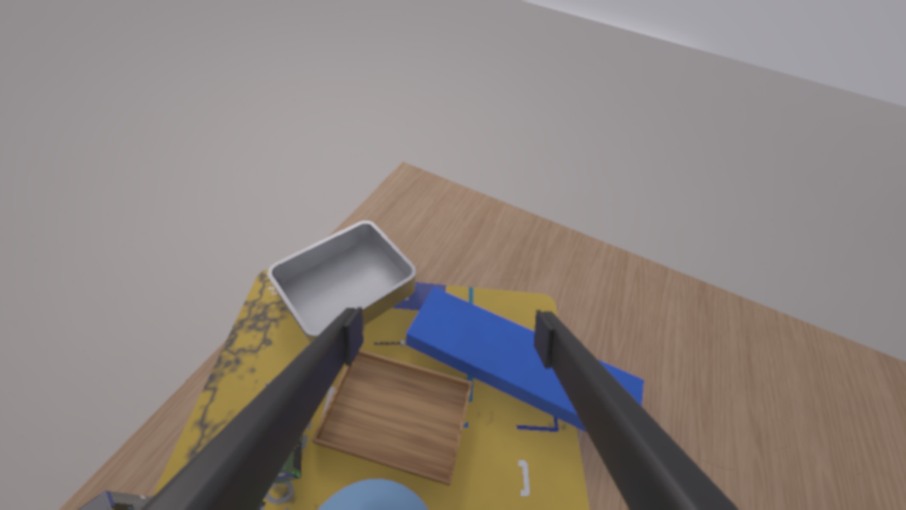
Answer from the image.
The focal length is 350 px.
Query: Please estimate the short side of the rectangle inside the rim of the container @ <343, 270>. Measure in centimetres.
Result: 8.6
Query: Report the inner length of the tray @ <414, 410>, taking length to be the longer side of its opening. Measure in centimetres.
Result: 10.3
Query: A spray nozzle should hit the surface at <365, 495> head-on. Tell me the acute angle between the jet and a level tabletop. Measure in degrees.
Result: 25
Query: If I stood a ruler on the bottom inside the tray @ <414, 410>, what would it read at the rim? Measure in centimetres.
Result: 1.1
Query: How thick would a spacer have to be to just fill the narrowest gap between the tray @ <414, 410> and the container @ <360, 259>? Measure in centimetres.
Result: 1.9
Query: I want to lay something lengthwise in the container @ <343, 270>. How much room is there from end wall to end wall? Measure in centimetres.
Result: 10.8
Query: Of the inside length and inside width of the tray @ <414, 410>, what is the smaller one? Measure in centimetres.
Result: 7.2
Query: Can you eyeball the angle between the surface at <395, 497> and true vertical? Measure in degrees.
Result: 25
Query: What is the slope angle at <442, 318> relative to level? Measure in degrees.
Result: 0
